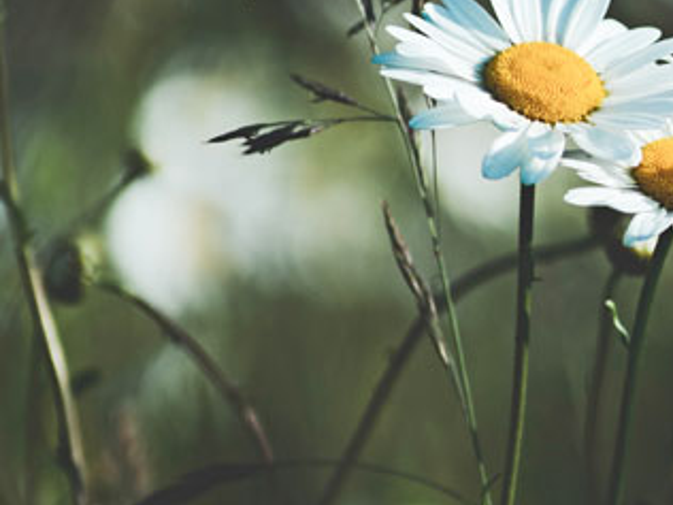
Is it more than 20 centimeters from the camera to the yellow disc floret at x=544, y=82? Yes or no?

Yes

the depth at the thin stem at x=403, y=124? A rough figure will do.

28 centimeters

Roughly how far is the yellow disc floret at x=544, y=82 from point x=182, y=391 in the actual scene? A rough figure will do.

24 centimeters

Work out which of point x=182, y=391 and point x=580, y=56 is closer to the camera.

Point x=580, y=56

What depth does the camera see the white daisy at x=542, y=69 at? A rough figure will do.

28 centimeters

